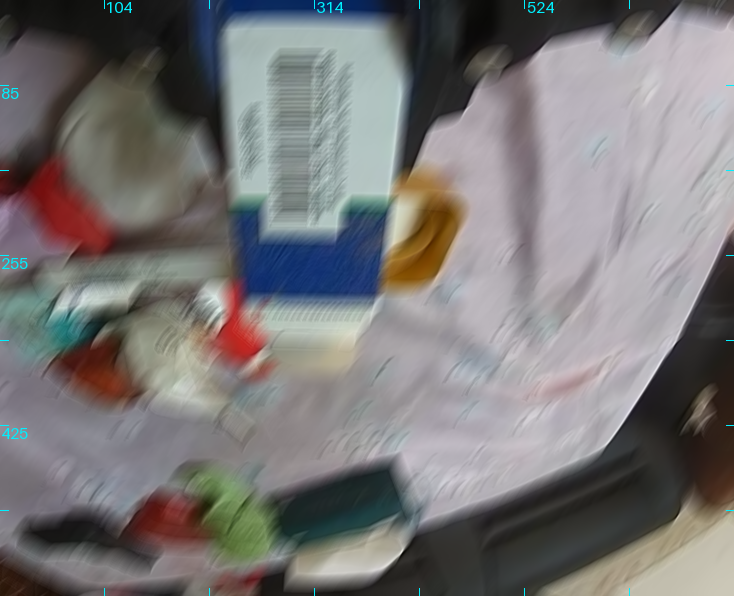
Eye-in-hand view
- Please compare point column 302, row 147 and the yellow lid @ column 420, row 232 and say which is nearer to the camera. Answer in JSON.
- {"estimate": "point column 302, row 147"}
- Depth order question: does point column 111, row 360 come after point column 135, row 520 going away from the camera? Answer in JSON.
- {"estimate": false}
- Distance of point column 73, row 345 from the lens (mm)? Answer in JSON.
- {"estimate_mm": 250}
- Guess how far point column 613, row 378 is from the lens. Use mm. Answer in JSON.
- {"estimate_mm": 536}
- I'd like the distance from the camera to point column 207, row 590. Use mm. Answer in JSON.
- {"estimate_mm": 1154}
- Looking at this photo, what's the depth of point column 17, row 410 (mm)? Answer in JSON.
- {"estimate_mm": 300}
